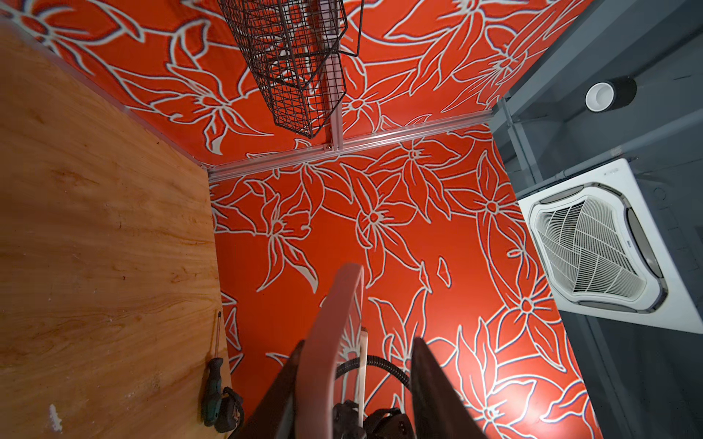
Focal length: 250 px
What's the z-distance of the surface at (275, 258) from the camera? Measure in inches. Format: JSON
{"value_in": 29.2}
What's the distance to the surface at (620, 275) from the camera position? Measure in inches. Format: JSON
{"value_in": 61.8}
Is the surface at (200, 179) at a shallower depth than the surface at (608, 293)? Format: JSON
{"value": true}
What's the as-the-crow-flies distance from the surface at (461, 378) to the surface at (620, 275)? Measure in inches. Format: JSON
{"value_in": 64.5}
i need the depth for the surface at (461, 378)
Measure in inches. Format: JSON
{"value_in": 27.3}
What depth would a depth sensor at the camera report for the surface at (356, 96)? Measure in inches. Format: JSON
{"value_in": 24.0}
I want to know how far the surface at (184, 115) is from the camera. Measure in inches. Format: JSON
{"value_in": 20.9}
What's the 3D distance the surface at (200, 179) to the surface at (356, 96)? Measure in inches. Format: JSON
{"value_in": 17.9}
